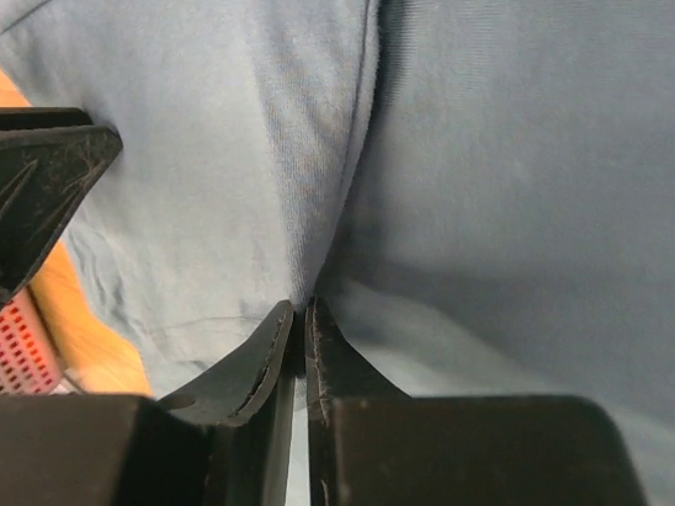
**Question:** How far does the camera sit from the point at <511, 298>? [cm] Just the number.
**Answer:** 12.7

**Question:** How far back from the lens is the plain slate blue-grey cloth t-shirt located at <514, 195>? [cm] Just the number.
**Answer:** 11.3

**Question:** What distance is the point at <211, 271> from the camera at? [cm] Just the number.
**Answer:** 20.6

